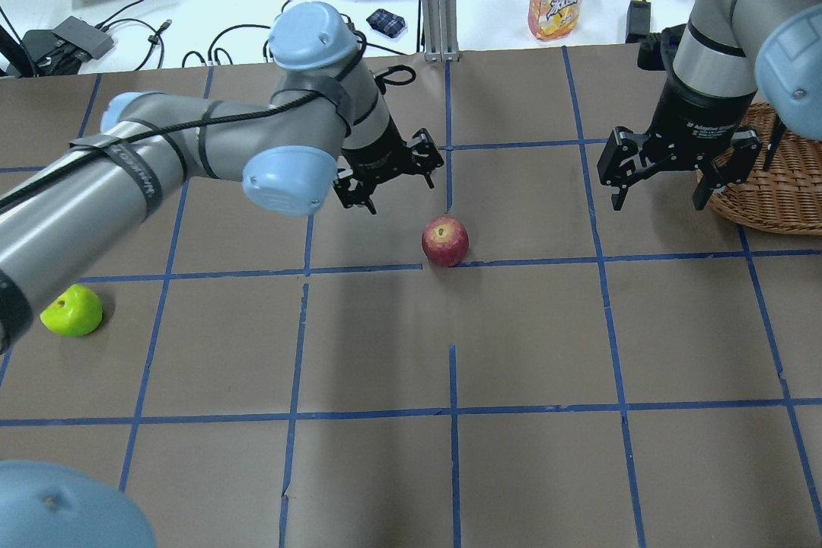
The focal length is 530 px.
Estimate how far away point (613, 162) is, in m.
0.541
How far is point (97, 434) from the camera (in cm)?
80.1
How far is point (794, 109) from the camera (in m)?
0.312
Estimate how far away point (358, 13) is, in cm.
125.1
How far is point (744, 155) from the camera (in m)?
0.527
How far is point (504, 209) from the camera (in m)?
0.925
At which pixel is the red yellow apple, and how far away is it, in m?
(444, 238), 0.830 m
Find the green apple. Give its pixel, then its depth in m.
(78, 311), 0.819 m
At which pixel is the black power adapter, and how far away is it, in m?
(638, 13), 1.173 m
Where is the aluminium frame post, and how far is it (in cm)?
(440, 17), 97.4 cm
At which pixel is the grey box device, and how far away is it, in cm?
(94, 42), 122.9 cm
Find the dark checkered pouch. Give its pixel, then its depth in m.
(390, 24), 1.210 m
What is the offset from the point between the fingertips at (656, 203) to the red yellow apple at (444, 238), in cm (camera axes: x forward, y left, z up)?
22.3, 23.9, -2.5
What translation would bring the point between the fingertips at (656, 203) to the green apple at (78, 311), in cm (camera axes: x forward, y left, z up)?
21.1, 80.4, -13.9
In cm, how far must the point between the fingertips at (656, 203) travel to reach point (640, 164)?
7.4
